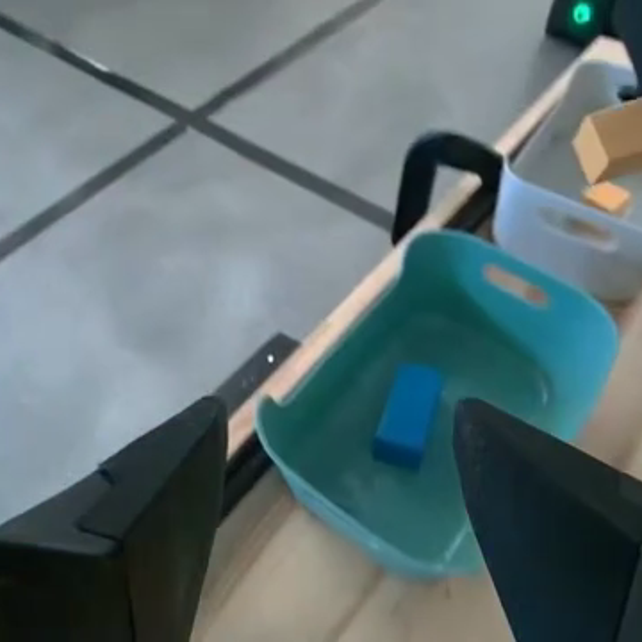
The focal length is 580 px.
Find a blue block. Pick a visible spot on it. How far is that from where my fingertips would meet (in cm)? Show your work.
Where the fingertips would meet: pixel (351, 427), depth ≈ 11.0 cm
Blue block: pixel (414, 391), depth ≈ 36.6 cm
Ahead = object depth − fingertip depth = 36.6 − 11.0 = 25.6 cm
Right of the fingertips ≈ 6.4 cm
Down from the fingertips ≈ 2.2 cm
Distance = √(ahead² + right² + down²) = √(25.6² + 6.4² + 2.2²) = 26.5 cm
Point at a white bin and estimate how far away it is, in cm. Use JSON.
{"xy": [605, 250], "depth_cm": 41.0}
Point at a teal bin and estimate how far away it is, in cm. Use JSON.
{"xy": [478, 318], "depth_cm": 41.6}
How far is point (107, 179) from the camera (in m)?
1.82
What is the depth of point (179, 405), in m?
1.35
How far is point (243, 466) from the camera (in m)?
0.36
